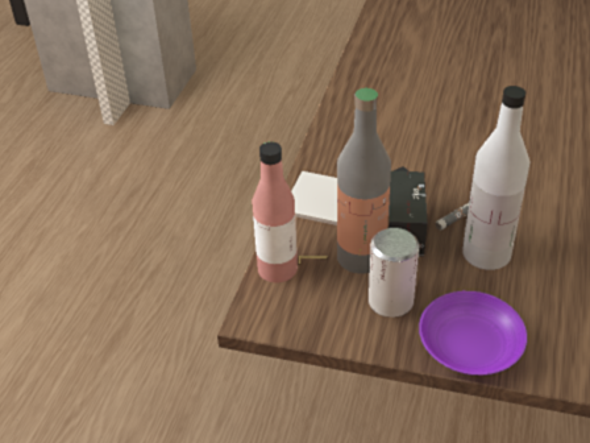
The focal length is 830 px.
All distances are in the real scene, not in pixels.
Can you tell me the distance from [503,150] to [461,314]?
24.4 centimetres

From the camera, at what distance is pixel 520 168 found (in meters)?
1.137

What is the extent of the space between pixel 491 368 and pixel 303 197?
443mm

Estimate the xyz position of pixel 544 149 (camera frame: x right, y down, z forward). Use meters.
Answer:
(0.452, -0.130, 1.477)

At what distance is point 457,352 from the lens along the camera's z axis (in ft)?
3.751

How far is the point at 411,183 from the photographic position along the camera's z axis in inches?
51.39

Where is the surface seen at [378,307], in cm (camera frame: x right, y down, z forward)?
(12.0, 12.4, 119.1)

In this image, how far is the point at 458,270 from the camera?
4.143 ft

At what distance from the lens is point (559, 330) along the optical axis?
3.840ft

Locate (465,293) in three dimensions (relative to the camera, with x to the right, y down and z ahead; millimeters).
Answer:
(247, 104, 1192)

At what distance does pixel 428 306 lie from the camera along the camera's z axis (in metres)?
1.175

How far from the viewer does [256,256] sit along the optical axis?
4.267 feet

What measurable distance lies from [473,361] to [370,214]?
0.821 feet

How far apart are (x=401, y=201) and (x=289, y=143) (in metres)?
1.313

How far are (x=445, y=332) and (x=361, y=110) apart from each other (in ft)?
1.112

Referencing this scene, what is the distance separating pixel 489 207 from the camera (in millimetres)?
1182

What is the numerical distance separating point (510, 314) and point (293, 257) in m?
0.327

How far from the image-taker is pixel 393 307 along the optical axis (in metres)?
1.181
